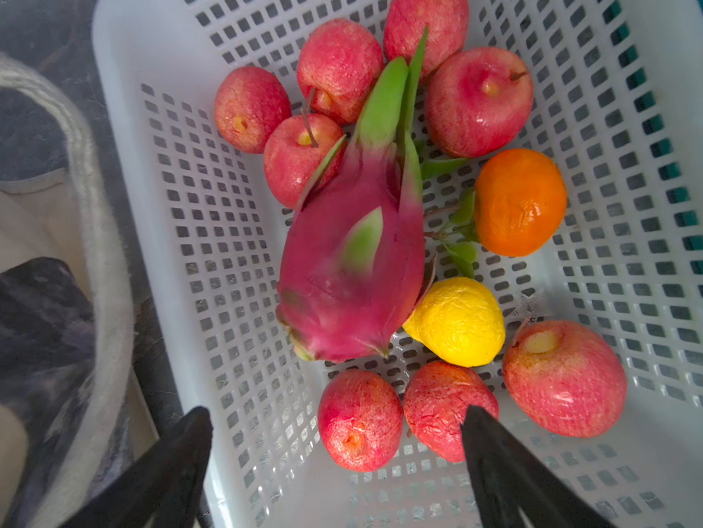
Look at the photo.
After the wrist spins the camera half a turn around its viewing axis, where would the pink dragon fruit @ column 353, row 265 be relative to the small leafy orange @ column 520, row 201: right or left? right
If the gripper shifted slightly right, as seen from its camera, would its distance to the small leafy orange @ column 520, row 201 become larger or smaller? smaller
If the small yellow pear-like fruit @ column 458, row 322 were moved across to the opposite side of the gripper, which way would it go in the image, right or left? left
